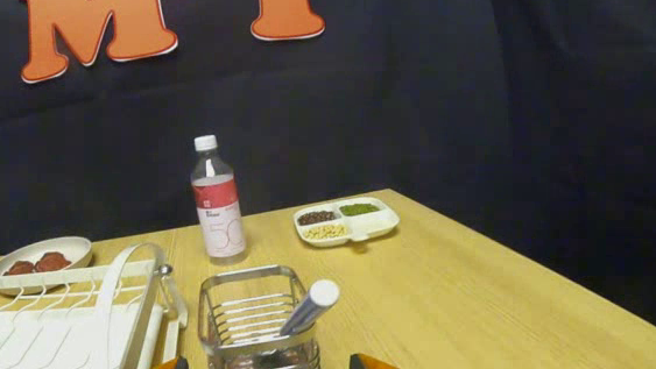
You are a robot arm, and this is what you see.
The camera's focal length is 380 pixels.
Operator: Which lies at a shorter distance from the camera: point (214, 164) or point (213, 73)?
A: point (213, 73)
B: point (214, 164)
Robot: B
Operator: Depth order question: does point (535, 241) come after point (333, 240) going away from the camera?
A: No
B: Yes
Robot: B
Operator: Can you tell how far point (505, 309) is from the camera?
A: 31.8 centimetres
B: 18.4 centimetres
C: 54.9 centimetres
D: 10.7 centimetres
Robot: A
Operator: What's the camera depth reading for point (522, 161)?
A: 224.0 centimetres
B: 139.4 centimetres
C: 54.0 centimetres
D: 86.8 centimetres
Robot: D
Operator: Estimate the true distance between point (522, 161) and point (505, 309).
A: 96.5 centimetres
B: 66.6 centimetres
C: 139.9 centimetres
D: 202.8 centimetres
Robot: B
Operator: Could you estimate how far point (465, 341) is from the camera?
A: 59.7 centimetres
B: 28.5 centimetres
C: 125.0 centimetres
Robot: B
